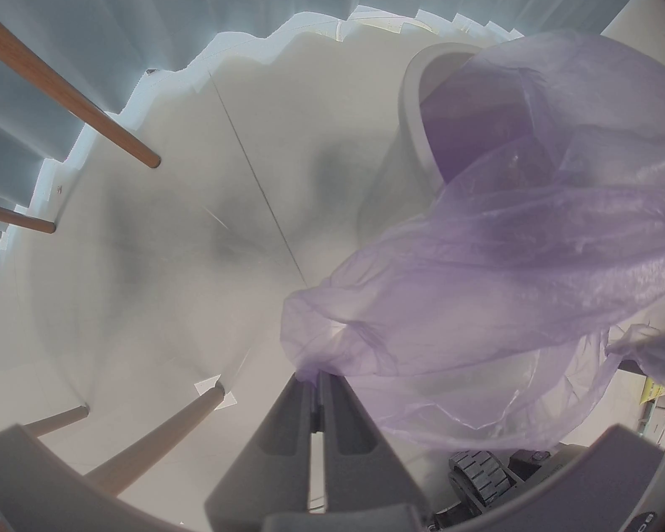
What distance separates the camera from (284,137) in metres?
0.341

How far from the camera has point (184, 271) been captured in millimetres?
304

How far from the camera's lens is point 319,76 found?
14.28 inches

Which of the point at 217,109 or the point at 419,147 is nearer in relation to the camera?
the point at 419,147

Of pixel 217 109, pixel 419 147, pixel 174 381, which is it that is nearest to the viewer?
pixel 419 147

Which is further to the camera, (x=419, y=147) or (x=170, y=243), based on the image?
(x=170, y=243)

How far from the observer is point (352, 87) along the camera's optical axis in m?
0.367

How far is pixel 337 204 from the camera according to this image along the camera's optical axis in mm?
340

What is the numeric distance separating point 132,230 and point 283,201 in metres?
0.287

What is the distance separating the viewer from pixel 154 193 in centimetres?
30.6

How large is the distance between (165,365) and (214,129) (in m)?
0.434

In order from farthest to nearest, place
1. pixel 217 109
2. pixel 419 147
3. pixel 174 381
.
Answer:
1. pixel 217 109
2. pixel 174 381
3. pixel 419 147

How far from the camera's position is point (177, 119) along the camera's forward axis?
1.056 ft

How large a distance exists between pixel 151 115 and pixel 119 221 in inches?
9.83

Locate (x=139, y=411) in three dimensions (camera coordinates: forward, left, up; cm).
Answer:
(26.7, 35.1, -27.9)

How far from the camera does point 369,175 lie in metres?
0.351

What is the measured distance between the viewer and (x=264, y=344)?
30.7 centimetres

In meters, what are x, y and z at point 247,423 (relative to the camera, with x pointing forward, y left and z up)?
(0.291, 0.131, -0.257)

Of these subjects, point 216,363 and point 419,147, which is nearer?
point 419,147

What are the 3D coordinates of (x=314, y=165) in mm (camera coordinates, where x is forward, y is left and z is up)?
(342, 29, 168)

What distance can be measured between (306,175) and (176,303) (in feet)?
0.981

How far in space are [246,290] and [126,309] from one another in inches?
9.42

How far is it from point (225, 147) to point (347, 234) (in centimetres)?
26.6
